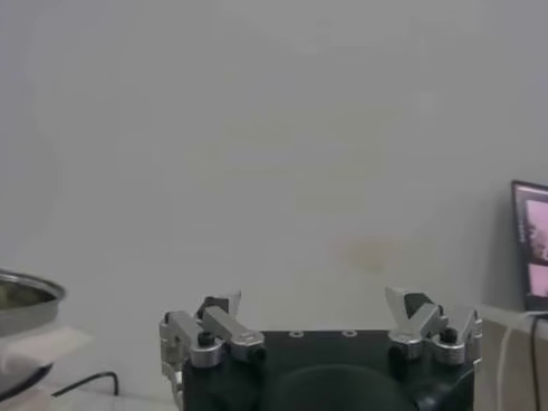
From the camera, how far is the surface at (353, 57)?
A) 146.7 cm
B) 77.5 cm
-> B
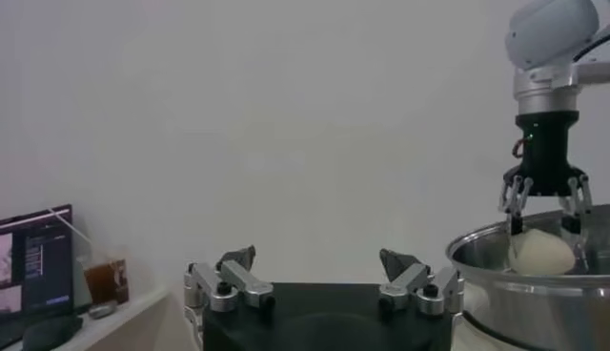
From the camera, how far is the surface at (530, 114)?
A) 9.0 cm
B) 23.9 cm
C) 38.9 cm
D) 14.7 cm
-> C
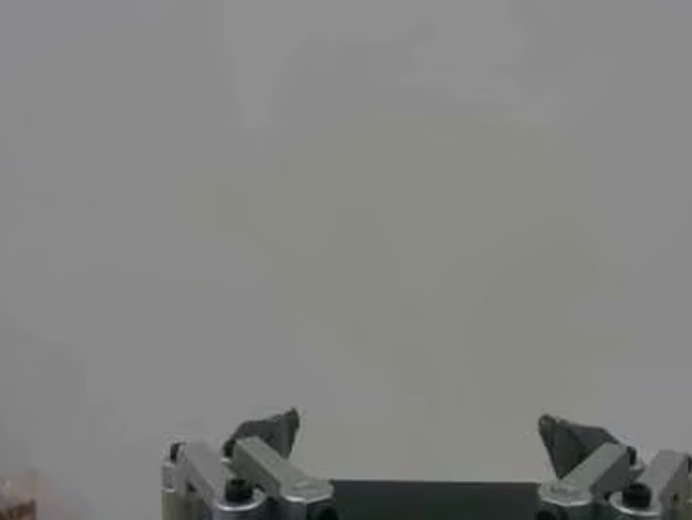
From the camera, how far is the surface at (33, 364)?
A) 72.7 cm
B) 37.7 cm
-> A
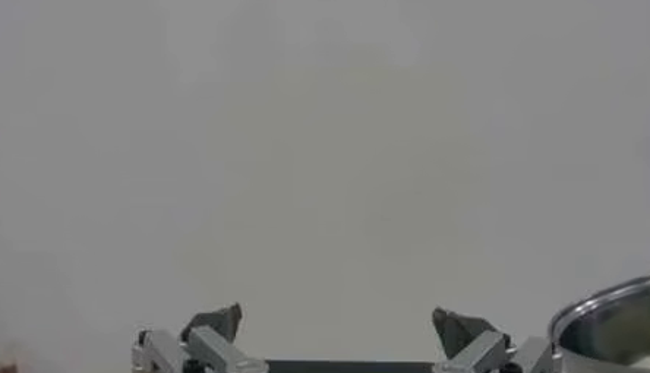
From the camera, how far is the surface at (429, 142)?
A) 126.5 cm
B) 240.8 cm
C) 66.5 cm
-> C
